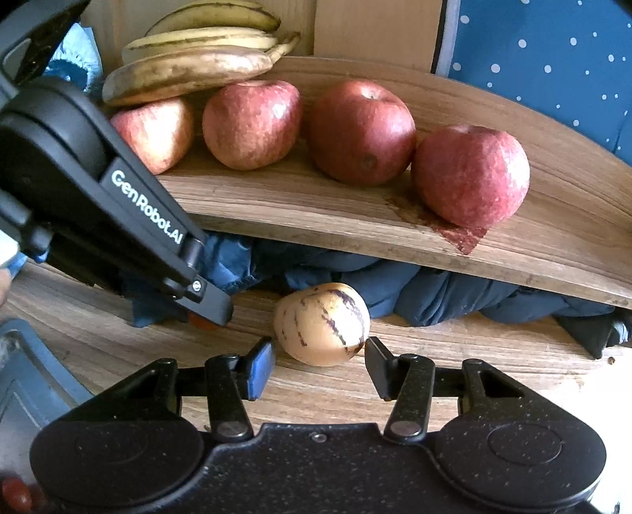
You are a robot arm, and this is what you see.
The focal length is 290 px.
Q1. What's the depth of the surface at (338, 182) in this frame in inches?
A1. around 6.9 inches

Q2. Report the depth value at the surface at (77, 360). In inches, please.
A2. around 5.9 inches

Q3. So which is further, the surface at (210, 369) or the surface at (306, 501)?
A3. the surface at (210, 369)

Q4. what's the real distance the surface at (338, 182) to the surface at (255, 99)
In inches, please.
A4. around 2.8 inches

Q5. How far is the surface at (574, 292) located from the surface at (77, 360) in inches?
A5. around 13.3 inches

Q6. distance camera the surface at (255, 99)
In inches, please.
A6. around 5.5 inches

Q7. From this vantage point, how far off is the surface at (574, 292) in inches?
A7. around 5.5 inches

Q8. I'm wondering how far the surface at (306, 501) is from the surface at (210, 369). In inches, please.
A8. around 2.2 inches

